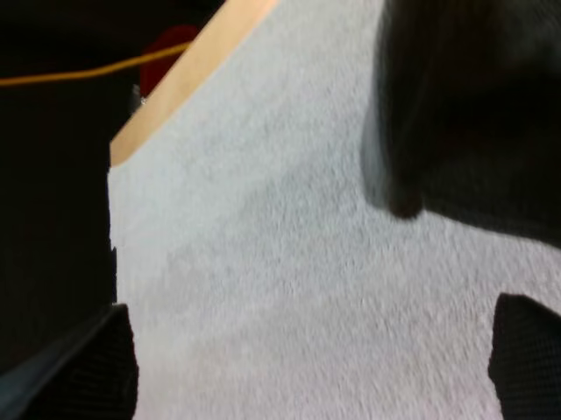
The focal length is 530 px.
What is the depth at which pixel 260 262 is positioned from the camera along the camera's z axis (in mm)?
448

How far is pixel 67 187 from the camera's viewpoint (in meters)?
1.177

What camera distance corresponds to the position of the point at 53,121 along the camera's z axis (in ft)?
3.861

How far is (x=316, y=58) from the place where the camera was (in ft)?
1.336

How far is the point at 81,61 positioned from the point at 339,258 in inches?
41.91

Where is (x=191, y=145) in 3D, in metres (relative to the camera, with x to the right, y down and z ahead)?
(-0.101, -0.077, 0.566)

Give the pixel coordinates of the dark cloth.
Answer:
(473, 106)

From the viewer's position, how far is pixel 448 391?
0.969 feet

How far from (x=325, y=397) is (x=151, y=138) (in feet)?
1.370

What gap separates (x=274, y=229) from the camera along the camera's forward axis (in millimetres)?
435

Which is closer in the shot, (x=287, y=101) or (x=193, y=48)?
(x=287, y=101)

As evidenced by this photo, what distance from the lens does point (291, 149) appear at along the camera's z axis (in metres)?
0.424

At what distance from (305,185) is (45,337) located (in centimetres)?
91.7

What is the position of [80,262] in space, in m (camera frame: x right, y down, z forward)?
(-0.451, 0.096, 1.174)

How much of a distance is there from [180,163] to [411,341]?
0.357m

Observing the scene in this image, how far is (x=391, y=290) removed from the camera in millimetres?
332

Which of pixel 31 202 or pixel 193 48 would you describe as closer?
pixel 193 48
